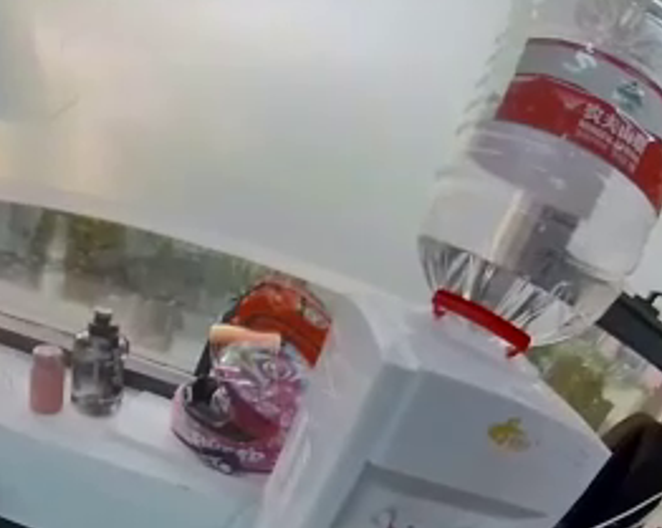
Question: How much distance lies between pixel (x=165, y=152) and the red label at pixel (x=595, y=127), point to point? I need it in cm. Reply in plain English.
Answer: A straight line from pixel (x=165, y=152) to the red label at pixel (x=595, y=127) would be 82.7 cm long.

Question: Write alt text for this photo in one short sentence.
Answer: A tilted view of a white water dispenser with an upturned jug, beside a window ledge holding bottles and a pink patterned bag-like item.

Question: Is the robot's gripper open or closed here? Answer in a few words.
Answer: Can't tell, its jaws aren't clearly visible

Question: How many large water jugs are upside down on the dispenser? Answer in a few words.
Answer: Just one

